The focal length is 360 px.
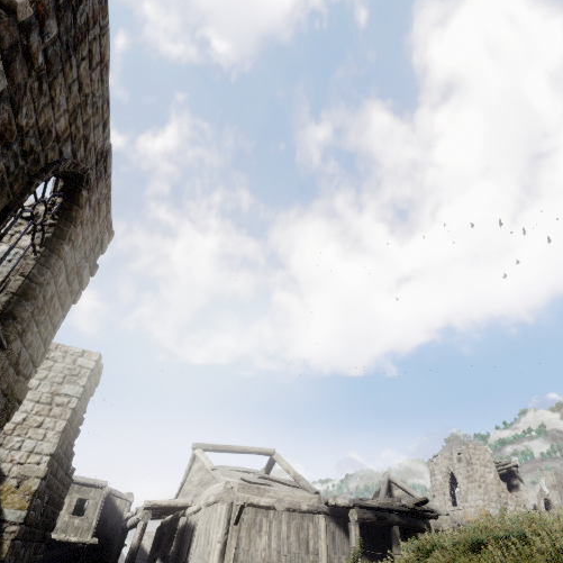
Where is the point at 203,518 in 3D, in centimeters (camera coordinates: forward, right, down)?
(1530, -348, 1070)

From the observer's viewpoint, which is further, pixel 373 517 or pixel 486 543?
pixel 373 517

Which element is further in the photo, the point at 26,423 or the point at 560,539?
the point at 26,423

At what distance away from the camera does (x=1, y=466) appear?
11.5 metres

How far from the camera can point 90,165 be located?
718 cm

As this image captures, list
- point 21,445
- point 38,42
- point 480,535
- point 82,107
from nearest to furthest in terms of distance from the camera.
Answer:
point 480,535
point 38,42
point 82,107
point 21,445

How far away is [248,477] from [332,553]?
498 centimetres

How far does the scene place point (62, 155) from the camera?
594 cm

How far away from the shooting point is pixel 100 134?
724 cm

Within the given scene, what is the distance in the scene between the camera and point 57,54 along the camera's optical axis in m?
5.05

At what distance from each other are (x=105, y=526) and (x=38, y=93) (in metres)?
26.6

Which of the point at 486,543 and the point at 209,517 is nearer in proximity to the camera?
the point at 486,543

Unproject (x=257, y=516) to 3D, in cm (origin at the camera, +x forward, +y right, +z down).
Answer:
(1465, -101, 1016)

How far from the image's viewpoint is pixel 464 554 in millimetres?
3648

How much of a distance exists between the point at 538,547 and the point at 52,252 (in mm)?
8059

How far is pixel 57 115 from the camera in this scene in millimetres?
5470

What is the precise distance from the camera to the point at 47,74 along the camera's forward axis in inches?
195

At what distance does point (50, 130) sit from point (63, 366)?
11520mm

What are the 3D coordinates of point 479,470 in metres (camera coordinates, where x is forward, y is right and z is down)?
(26.79, 15.50, 14.89)

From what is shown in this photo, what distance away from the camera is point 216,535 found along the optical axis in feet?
43.6

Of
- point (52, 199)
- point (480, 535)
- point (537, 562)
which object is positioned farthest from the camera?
point (52, 199)

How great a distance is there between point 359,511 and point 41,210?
1587 centimetres

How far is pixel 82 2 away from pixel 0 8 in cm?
172
